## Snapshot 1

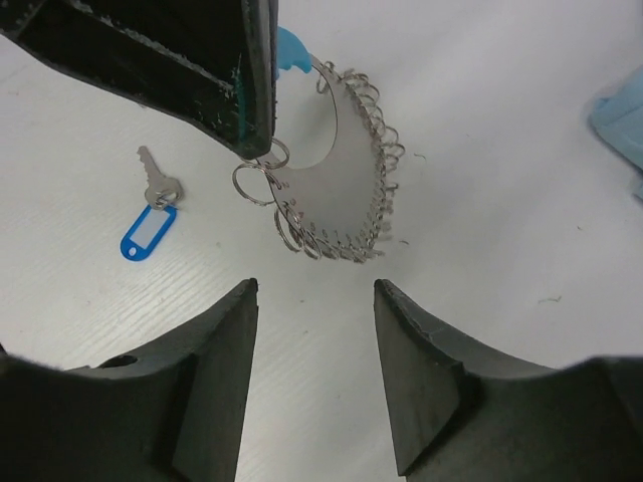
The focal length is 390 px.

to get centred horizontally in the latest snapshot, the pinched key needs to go right.
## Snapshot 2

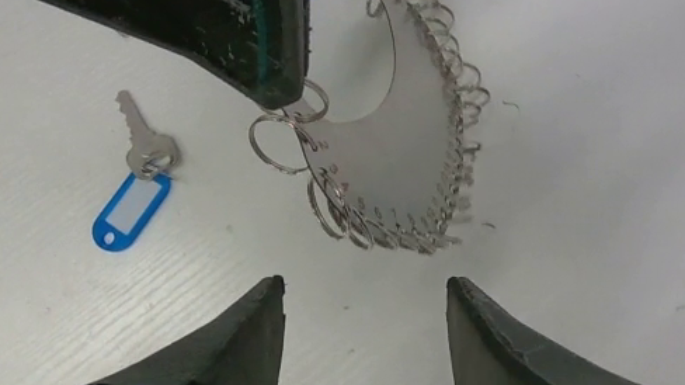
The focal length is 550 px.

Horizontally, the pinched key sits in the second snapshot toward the left.
